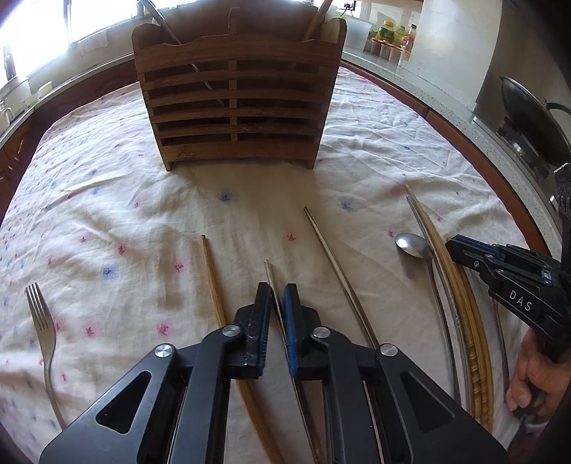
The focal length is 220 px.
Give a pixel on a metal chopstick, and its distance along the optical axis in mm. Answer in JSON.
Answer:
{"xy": [271, 275], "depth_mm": 132}

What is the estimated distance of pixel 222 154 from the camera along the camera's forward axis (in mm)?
177

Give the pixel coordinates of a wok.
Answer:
[532,121]

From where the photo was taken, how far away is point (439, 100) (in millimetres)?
334

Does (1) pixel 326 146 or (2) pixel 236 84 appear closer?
(2) pixel 236 84

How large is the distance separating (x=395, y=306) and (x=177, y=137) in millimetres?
213

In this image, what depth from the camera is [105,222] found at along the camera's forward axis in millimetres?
141

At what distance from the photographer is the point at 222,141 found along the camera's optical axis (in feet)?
0.548

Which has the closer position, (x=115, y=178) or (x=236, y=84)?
(x=236, y=84)

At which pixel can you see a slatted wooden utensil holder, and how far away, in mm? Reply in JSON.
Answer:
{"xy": [236, 107], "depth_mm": 142}

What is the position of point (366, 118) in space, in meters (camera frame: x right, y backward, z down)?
(0.139, -0.280, -0.176)

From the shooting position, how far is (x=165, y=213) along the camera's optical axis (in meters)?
0.152

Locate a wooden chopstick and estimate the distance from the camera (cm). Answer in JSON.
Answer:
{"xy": [212, 282], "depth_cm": 12.5}

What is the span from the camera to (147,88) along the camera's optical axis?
0.380 feet

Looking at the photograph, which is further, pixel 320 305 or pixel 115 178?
pixel 115 178

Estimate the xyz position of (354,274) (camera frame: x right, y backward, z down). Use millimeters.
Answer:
(53, -137, 27)

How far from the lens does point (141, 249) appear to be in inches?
5.21

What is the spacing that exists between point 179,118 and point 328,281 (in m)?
0.160

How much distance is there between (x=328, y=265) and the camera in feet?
0.459

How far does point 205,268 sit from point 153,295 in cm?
3.8

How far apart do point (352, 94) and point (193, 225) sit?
388 millimetres
